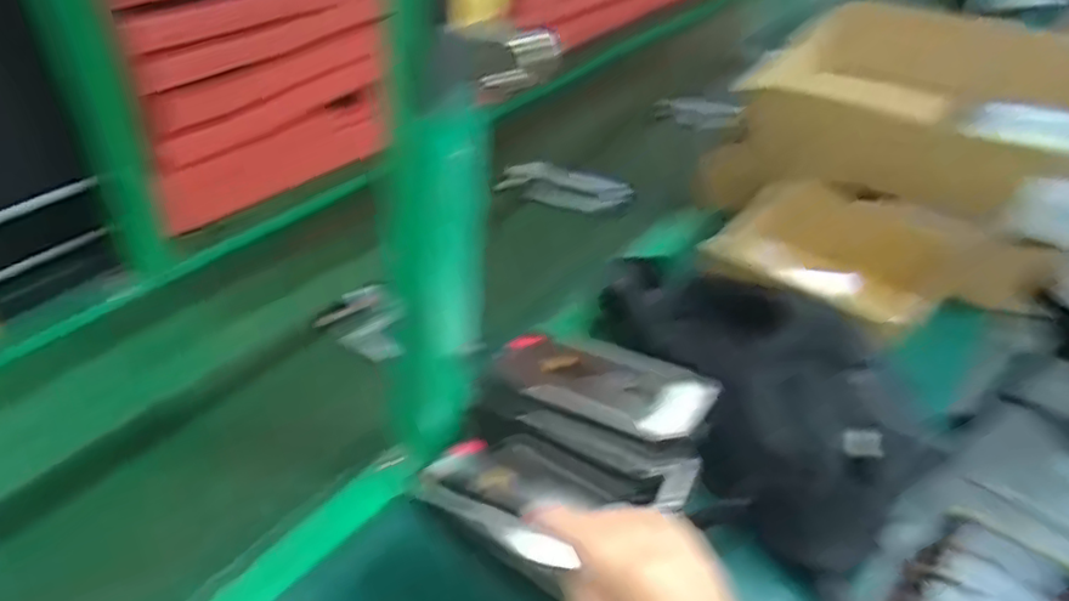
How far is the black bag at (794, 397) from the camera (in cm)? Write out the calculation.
Endpoints: (630, 257), (846, 574)
Physical span ≈ 30.9 cm
Span in pixels = sqrt((846 - 630)^2 + (574 - 257)^2) = 384 px
Focal length ≈ 740 px
Depth = focal length * physical span / span in pixels = 740 * 30.9 / 384 = 59.5 cm
